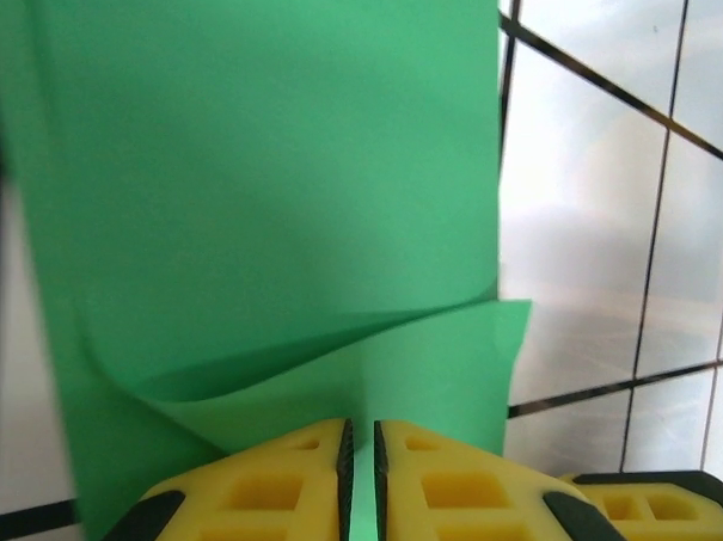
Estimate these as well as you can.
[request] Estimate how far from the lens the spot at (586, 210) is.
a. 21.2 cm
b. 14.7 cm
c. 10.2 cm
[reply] b
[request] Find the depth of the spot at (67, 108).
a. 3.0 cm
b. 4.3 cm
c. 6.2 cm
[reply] c
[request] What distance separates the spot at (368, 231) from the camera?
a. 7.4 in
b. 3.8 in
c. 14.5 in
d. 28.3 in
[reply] b
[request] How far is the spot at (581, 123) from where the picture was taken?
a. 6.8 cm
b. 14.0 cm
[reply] b
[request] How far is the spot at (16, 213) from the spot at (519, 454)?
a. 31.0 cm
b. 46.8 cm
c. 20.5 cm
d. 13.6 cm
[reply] d
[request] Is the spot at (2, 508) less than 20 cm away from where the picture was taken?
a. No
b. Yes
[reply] b
